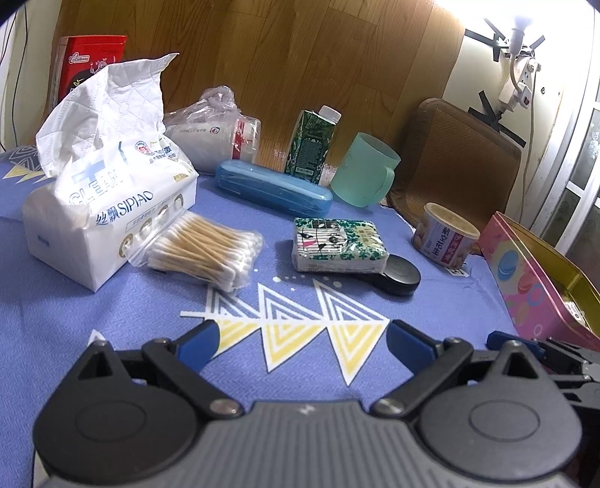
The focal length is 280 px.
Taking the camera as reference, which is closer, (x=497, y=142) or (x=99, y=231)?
(x=99, y=231)

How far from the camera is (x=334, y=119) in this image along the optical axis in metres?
0.322

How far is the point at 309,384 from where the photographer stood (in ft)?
0.474

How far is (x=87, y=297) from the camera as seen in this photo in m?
0.134

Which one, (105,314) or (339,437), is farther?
(105,314)

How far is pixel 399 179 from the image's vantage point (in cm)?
50.0

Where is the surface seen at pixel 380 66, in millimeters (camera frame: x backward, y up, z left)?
(-391, 333, -128)

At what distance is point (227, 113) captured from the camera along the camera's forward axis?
1.147 feet

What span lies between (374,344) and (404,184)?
0.400 metres

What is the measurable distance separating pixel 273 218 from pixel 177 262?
0.461 ft

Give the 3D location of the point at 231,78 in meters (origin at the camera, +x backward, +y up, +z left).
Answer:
(-0.373, 0.290, 0.122)

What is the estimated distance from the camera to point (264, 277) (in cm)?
21.1

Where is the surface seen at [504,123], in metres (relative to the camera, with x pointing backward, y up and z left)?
(-0.476, 0.315, -0.462)

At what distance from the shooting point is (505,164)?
0.506 m

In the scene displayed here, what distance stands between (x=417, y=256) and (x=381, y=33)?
1.262ft

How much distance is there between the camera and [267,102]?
409 mm

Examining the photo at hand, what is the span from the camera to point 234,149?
337mm

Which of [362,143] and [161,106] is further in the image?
[362,143]

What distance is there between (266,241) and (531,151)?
751 mm

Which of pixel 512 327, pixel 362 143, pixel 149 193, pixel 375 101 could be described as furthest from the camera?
pixel 375 101

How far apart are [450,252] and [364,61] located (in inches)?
13.60

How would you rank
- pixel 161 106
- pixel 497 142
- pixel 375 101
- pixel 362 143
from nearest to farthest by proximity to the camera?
pixel 161 106 → pixel 362 143 → pixel 375 101 → pixel 497 142

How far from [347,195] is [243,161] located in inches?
6.72
